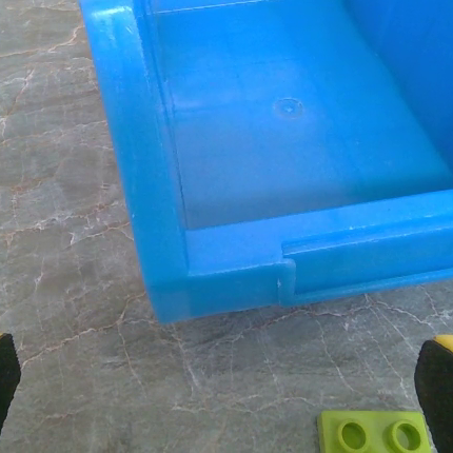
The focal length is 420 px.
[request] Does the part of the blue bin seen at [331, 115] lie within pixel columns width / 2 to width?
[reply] Yes.
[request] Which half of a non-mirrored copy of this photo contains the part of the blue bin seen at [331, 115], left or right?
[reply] Right.
